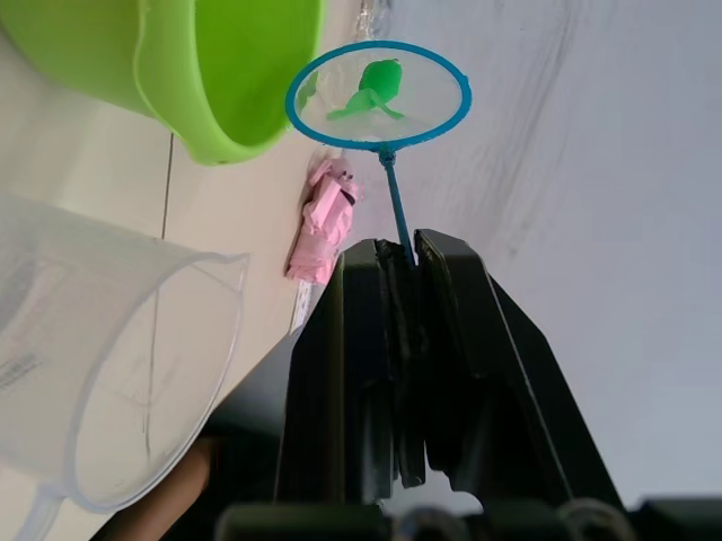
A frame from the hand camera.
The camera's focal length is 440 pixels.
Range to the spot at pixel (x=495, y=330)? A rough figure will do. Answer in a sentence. Seen from the camera, the spot at pixel (x=495, y=330) lies at a depth of 6 centimetres.
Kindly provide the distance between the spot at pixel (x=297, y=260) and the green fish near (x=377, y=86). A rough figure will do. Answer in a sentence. distance from the spot at pixel (x=297, y=260) to the green fish near (x=377, y=86) is roughly 44 centimetres
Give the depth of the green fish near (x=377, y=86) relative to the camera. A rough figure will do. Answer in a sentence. The green fish near (x=377, y=86) lies at roughly 20 centimetres from the camera.
